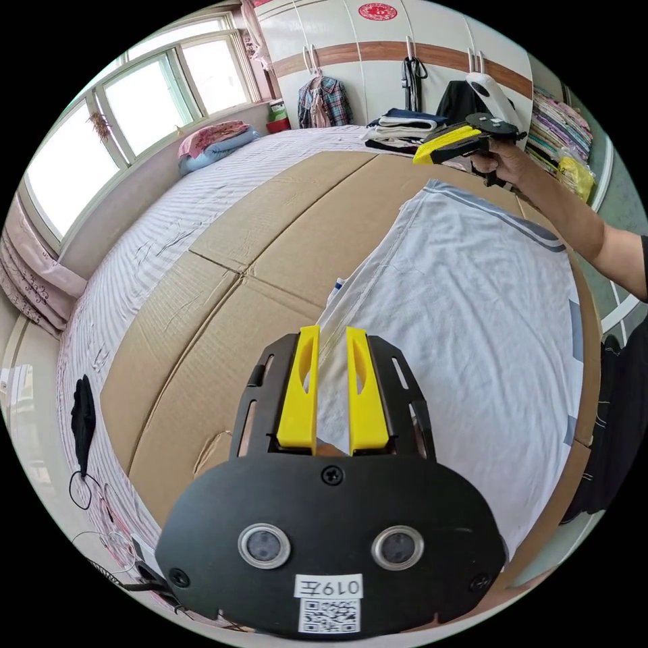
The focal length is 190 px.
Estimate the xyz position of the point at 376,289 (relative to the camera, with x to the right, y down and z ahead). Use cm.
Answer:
(7.8, -6.2, 29.3)

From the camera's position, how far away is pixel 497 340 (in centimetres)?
22.2

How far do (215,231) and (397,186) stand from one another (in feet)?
1.813

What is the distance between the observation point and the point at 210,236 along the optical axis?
0.463 meters

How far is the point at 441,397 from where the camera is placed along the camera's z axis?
210 mm

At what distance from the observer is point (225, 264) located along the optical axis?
391mm

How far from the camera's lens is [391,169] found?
1.635ft

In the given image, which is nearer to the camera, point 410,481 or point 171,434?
point 410,481

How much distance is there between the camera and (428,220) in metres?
0.349

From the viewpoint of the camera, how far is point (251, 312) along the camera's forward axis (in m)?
0.321

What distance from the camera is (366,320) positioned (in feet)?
0.897

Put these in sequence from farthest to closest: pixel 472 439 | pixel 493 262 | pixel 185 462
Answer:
pixel 493 262
pixel 185 462
pixel 472 439

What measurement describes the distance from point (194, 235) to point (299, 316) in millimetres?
644

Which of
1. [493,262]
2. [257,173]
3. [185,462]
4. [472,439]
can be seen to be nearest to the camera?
[472,439]

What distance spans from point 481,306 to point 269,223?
499 mm

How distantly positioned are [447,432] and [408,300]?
0.643 feet

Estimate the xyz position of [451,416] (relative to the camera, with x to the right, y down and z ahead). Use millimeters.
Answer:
(160, 112, 197)

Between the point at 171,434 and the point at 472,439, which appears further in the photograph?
the point at 171,434

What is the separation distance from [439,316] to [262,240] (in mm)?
400

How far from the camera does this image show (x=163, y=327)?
348 mm

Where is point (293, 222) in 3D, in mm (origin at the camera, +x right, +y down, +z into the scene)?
(-82, -258, 416)

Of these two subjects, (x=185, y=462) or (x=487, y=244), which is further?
(x=487, y=244)

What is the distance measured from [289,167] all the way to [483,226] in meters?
0.741
